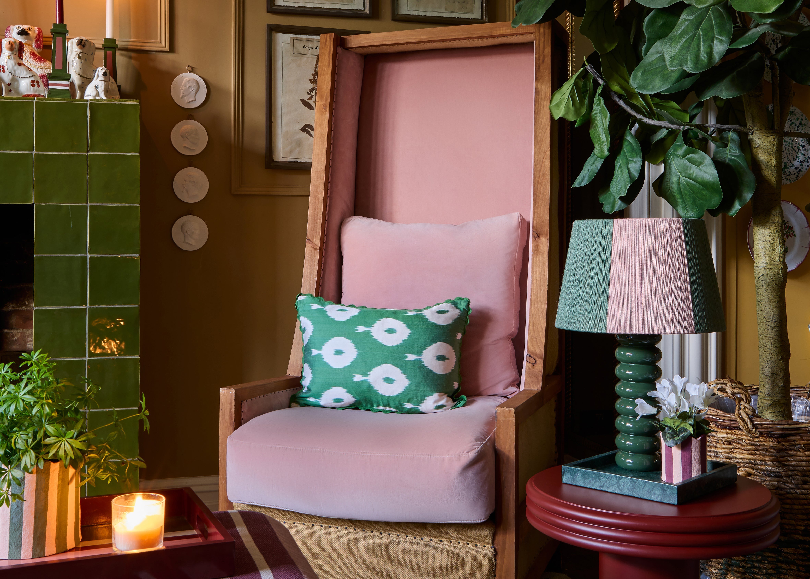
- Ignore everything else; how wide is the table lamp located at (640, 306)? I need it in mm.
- 325 mm
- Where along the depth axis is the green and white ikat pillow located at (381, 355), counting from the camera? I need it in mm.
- 2546 mm
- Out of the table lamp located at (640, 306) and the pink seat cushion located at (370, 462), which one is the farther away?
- the pink seat cushion
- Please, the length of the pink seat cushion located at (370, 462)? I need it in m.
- 0.619 m
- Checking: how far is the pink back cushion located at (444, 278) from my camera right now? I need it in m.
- 2.778 m
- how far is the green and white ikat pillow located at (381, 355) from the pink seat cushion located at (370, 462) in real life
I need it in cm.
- 41.7 cm
